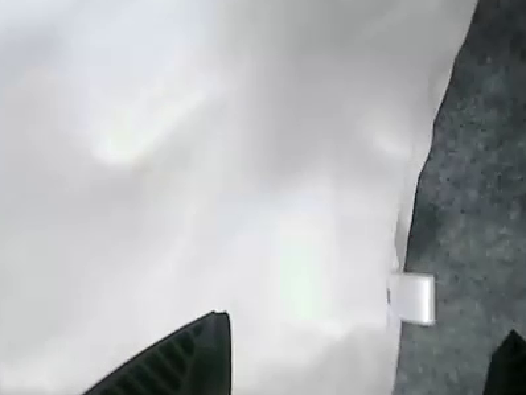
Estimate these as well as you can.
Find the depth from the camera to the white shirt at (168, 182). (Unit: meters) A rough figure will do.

0.18

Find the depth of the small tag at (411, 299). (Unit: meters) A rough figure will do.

0.19

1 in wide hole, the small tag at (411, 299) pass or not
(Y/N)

Y

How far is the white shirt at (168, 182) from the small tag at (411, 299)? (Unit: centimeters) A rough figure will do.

8

